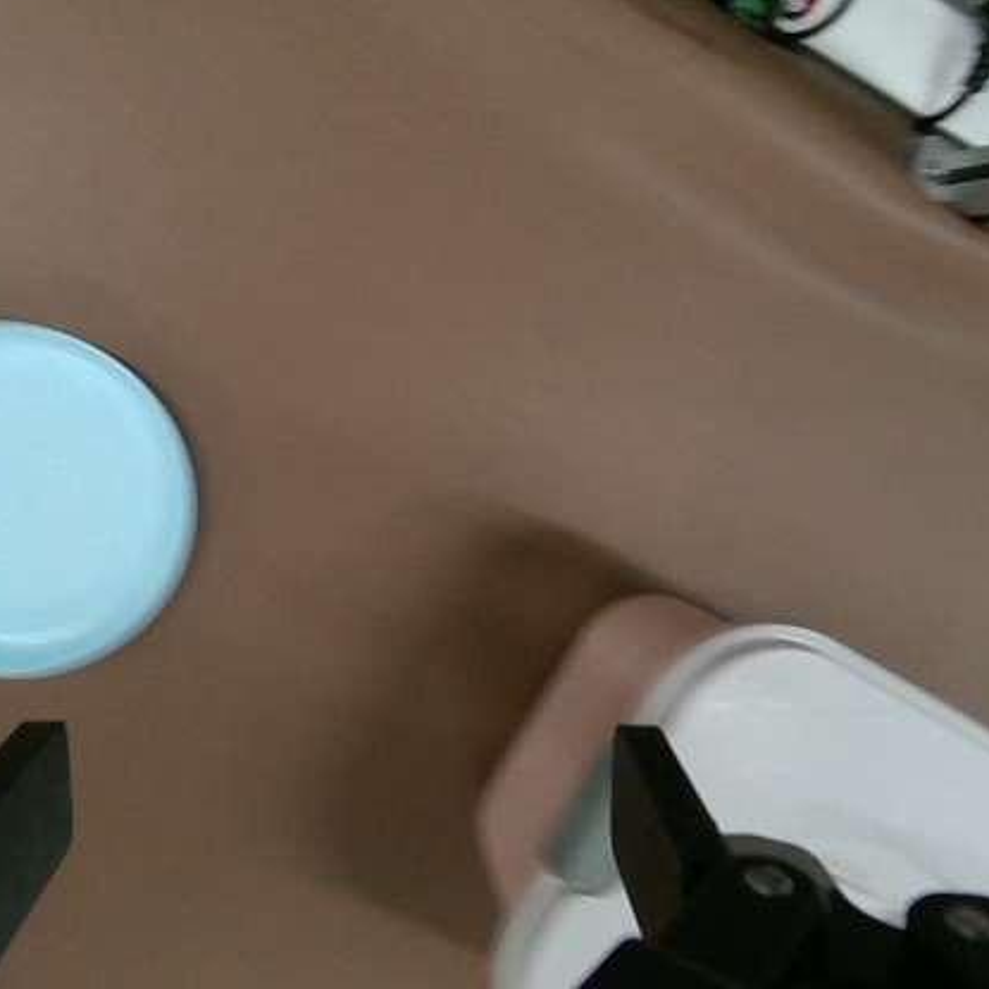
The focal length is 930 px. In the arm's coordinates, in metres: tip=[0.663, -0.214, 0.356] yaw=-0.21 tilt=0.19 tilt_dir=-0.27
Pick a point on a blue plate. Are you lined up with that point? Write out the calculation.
Blue plate: at (3, 494)
Going straight down, the gripper lands at: (257, 479)
Error right in the picture ≈ -0.134 m
Error up in the picture ≈ 0.000 m
Picture right, in the arm's axes = (cos(yaw), sin(yaw)) = (cos(-0.21), sin(-0.21)) = (0.978, -0.208)
Picture up, in the arm's axes = (-sin(yaw), cos(yaw)) = (0.208, 0.978)
Move = error right × picture right + error up × picture up = -0.134 × (0.978, -0.208) + 0.000 × (0.208, 0.978) = (-0.131, 0.028) m
Goal = tip + move = (0.663, -0.214) + (-0.131, 0.028) = (0.532, -0.186) m
Length of the move = √((-0.131)² + 0.028²) = 0.134 m
Lined up (within 0.02 m)? 0.134 ≥ 0.02, so no
